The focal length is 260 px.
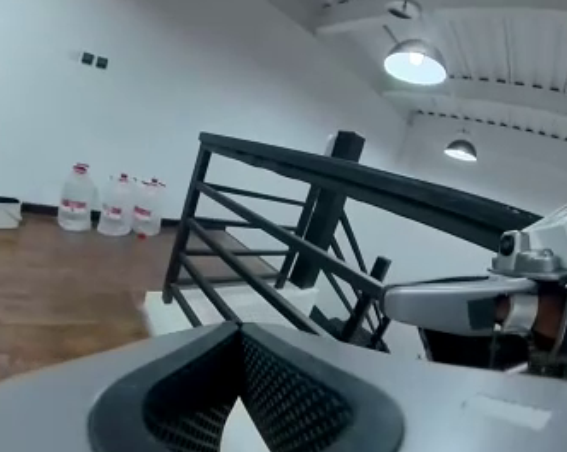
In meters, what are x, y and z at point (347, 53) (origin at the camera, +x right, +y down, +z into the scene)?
(0.928, -2.257, 3.032)

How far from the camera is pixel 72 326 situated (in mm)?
836

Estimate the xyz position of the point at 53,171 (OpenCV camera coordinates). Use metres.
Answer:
(-1.730, -0.396, 1.461)

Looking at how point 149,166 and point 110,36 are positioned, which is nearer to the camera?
point 110,36

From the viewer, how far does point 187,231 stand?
107.9cm

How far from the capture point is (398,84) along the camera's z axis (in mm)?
3865

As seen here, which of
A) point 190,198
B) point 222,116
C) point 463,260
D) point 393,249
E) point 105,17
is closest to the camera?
point 190,198

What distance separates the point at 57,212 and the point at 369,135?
4317 mm

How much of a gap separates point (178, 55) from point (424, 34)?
2729 millimetres

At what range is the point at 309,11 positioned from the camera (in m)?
2.379

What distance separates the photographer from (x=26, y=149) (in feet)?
4.124

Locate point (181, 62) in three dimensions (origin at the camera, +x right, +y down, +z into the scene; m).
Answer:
(-0.816, -1.387, 1.804)

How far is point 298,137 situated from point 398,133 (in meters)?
2.849

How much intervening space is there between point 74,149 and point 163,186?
786mm

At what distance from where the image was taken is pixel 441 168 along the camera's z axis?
4873mm

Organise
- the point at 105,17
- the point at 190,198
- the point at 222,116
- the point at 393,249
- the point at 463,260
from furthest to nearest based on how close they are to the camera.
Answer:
the point at 393,249 → the point at 463,260 → the point at 222,116 → the point at 105,17 → the point at 190,198

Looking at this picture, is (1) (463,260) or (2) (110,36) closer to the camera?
(2) (110,36)

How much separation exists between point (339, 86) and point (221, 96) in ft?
5.799

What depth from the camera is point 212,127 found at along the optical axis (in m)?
2.248

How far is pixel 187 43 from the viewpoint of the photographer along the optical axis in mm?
1759

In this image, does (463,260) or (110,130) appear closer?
(110,130)

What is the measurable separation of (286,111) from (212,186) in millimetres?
2029

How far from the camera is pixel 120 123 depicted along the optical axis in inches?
66.23
